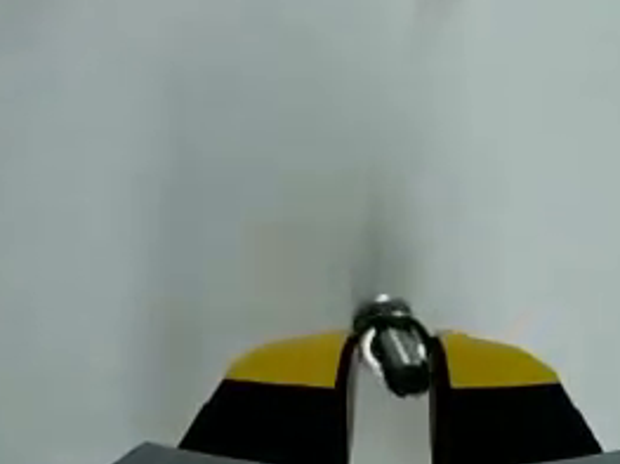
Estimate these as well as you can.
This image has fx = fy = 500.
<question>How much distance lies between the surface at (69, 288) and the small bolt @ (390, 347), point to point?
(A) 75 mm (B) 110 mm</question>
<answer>(B)</answer>
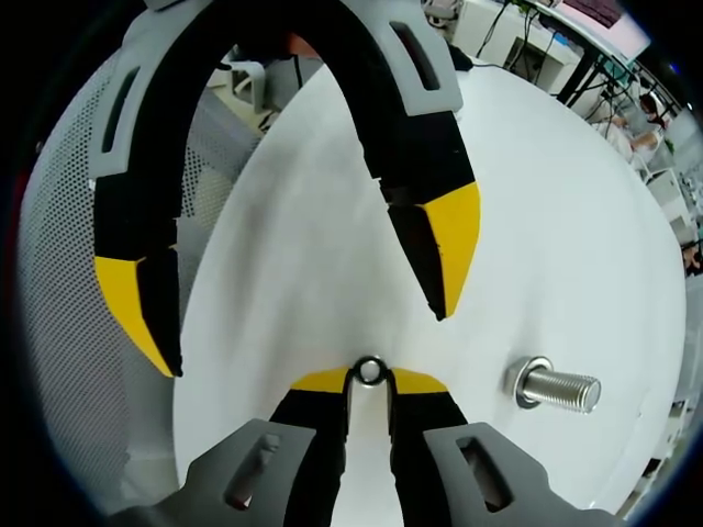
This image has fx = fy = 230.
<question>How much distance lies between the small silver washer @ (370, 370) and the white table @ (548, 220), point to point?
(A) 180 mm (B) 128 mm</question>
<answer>(A)</answer>
